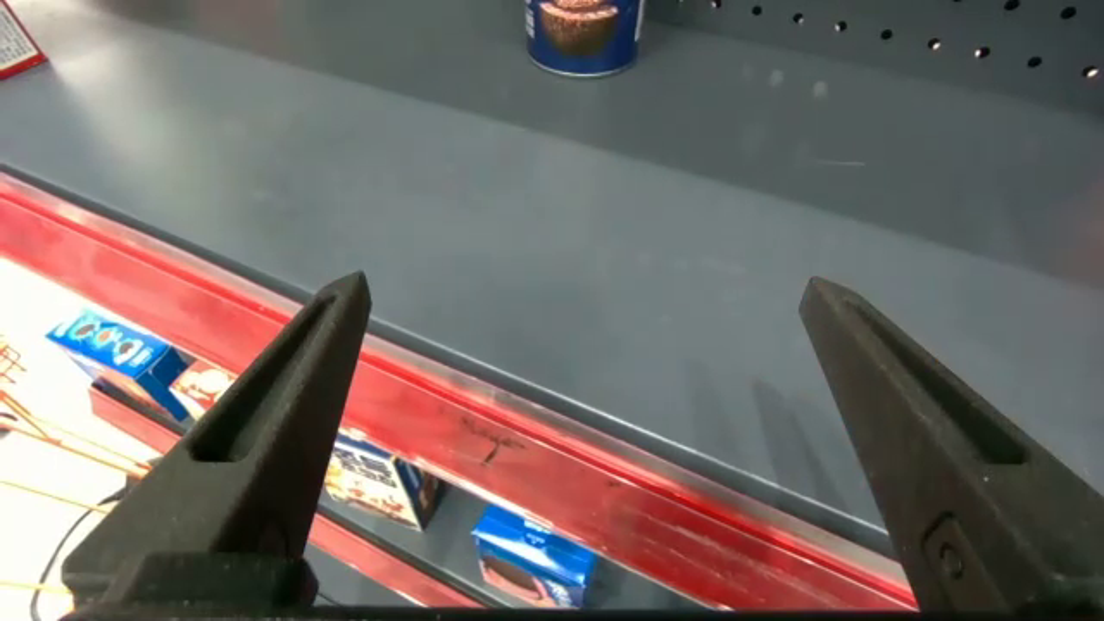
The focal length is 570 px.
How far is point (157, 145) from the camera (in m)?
0.266
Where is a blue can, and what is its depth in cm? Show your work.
Position in the image: (583, 31)
Opposite edges: (528, 38), (637, 38)
Span in pixels = 637 - 528 = 109 px
Actual span ≈ 5.5 cm
Distance = focal length · actual span / span in pixels = 570 · 5.5 / 109 = 28.8 cm
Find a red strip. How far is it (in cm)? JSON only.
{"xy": [658, 520], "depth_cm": 16.7}
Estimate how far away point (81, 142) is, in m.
0.269
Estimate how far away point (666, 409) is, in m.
0.175
